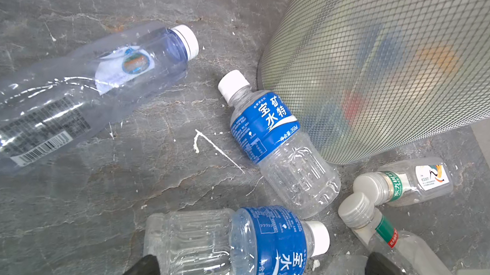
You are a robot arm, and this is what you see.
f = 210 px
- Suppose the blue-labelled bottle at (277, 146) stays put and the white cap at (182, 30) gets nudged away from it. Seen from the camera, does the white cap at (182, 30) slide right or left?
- left
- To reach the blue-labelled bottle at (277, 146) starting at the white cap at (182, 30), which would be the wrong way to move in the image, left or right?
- left
